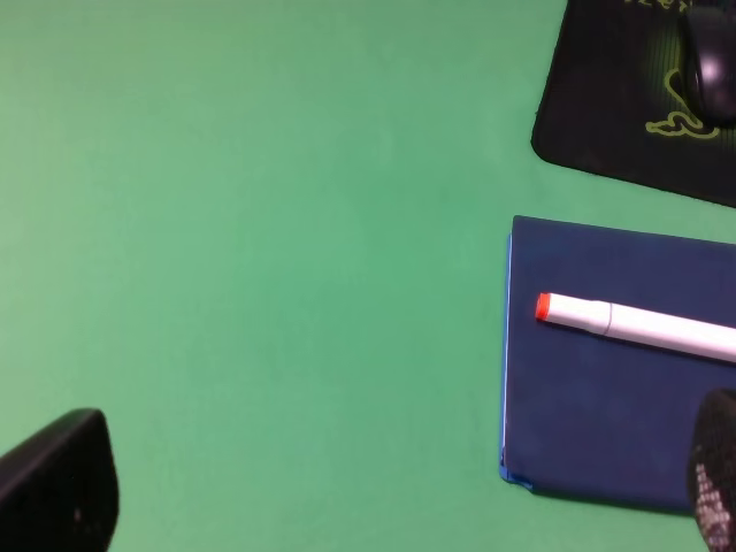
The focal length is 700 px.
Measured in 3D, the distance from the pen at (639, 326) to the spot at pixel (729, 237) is 11.3 centimetres.
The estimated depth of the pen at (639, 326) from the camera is 37.6 centimetres.
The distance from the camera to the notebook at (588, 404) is 36.6 centimetres.
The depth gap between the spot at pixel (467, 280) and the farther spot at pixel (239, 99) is 7.2 centimetres.
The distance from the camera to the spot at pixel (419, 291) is 40.9 centimetres.
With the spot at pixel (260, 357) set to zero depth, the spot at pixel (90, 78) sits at 10.9 centimetres.
